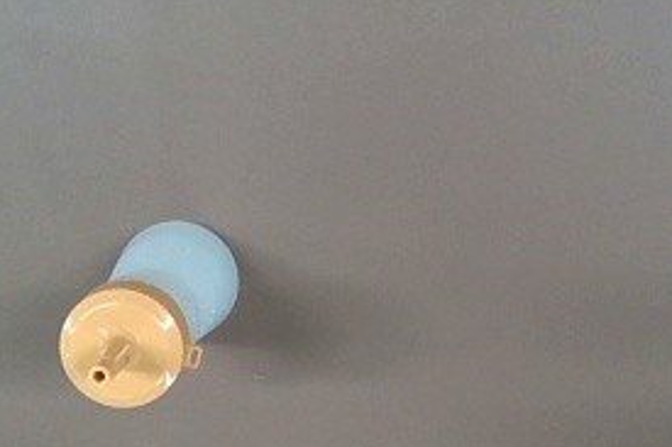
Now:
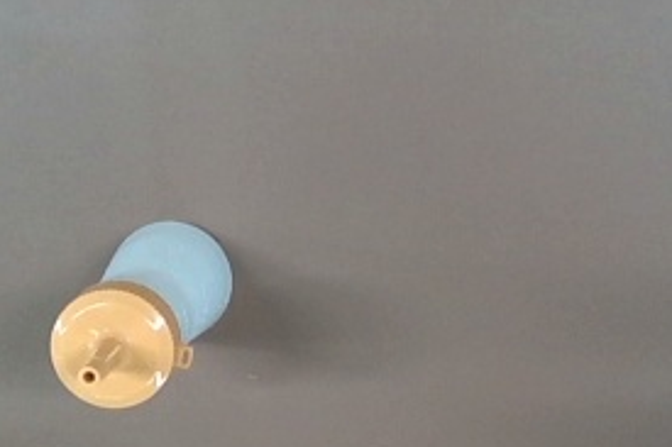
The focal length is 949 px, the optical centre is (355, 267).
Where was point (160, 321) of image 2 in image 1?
[169, 320]
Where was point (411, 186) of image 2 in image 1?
[419, 188]
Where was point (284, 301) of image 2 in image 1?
[291, 302]
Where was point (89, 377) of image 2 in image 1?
[99, 376]
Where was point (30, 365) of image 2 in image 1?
[38, 363]
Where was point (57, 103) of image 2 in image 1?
[65, 102]
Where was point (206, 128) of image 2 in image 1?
[214, 128]
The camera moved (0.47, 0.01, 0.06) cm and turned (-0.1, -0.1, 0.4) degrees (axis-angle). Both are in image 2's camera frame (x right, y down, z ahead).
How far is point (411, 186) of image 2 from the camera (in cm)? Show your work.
Same point in image 1: (419, 188)
Lens distortion: small
Corrected for the turn = (419, 188) rotated by (0.1, 0.1, -0.4) degrees = (420, 186)
Shift in x = 420 − 411 = 9 px, too small to triangulate
Depth by eye ≈ 54.7 cm
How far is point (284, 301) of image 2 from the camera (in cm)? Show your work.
Same point in image 1: (291, 302)
Lens distortion: small
Corrected for the turn = (291, 302) rotated by (0.1, 0.1, -0.4) degrees = (293, 301)
Shift in x = 293 − 284 = 9 px, too small to triangulate
Depth by eye ≈ 56.0 cm
